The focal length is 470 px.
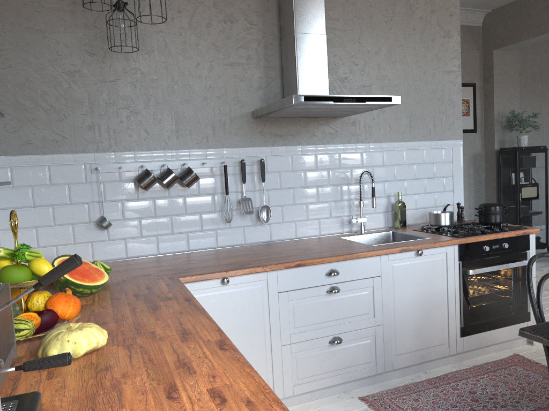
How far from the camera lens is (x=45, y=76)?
2.76 meters

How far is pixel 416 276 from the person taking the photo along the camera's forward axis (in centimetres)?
296

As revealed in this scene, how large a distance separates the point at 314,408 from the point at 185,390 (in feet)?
5.72

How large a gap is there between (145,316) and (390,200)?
2.37m

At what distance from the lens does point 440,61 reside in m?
3.85

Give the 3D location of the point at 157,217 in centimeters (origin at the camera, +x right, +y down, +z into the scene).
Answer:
(-87, 8, 302)

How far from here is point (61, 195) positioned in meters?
2.79

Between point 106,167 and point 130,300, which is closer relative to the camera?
point 130,300

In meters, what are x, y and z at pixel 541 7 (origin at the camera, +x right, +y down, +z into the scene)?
(2.93, -2.35, 5.64)

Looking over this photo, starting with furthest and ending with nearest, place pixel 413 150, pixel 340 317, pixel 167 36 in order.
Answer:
1. pixel 413 150
2. pixel 167 36
3. pixel 340 317

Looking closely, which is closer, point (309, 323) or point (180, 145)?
point (309, 323)

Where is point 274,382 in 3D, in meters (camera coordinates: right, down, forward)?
(-0.11, 0.98, 2.62)

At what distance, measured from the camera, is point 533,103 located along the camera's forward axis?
6954 mm

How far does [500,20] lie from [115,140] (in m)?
5.41

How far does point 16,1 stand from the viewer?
2.68 meters

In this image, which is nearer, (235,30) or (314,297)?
(314,297)

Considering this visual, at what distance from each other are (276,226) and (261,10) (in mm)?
1488

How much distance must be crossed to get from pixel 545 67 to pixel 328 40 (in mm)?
5038

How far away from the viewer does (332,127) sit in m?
3.50

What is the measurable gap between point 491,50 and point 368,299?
4941mm

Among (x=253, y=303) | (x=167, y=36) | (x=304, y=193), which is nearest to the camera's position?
(x=253, y=303)

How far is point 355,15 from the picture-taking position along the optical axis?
11.6ft

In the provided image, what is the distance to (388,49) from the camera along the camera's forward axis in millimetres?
3651
